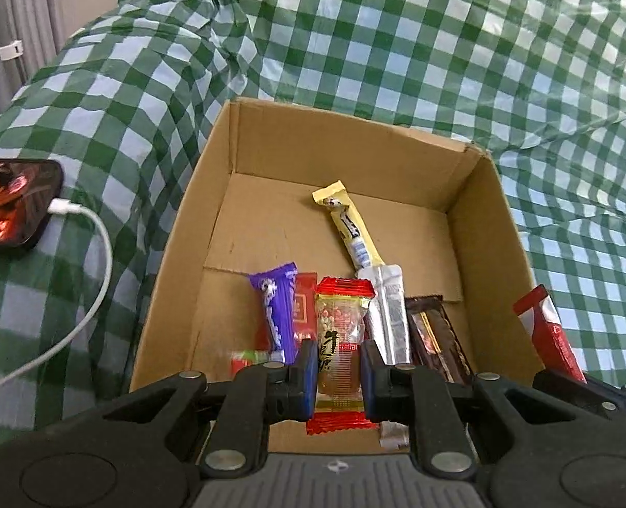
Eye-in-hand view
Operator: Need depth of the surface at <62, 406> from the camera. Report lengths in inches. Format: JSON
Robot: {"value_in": 8.0}
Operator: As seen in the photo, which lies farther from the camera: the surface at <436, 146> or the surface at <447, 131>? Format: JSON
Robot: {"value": "surface at <447, 131>"}
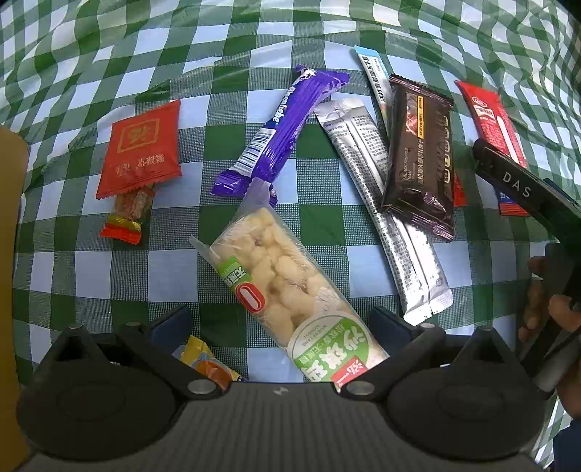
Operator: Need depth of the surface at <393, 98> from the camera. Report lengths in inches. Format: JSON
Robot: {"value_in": 6.4}
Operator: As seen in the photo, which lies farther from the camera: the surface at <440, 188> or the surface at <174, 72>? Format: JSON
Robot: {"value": "surface at <174, 72>"}
